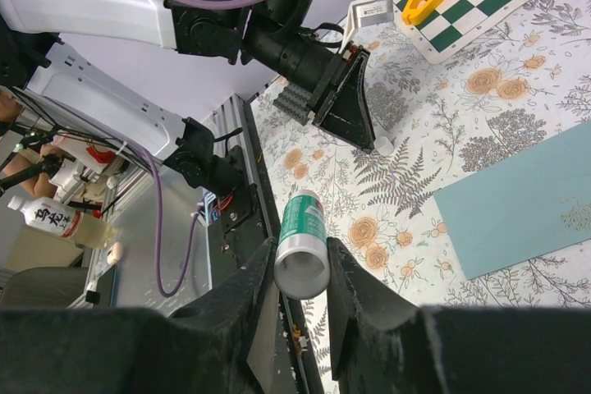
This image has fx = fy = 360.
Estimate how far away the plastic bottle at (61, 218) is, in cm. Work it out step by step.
Actual span ~ 7.2 cm
Edge pixels: (56, 235), (66, 206)
Span in pixels = sqrt((66 - 56)**2 + (235 - 206)**2) = 31 px
Depth = focal length * actual span / span in pixels = 360 * 7.2 / 31 = 83.6 cm
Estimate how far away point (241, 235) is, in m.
0.587
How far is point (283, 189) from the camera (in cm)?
58.2
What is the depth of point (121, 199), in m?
1.025
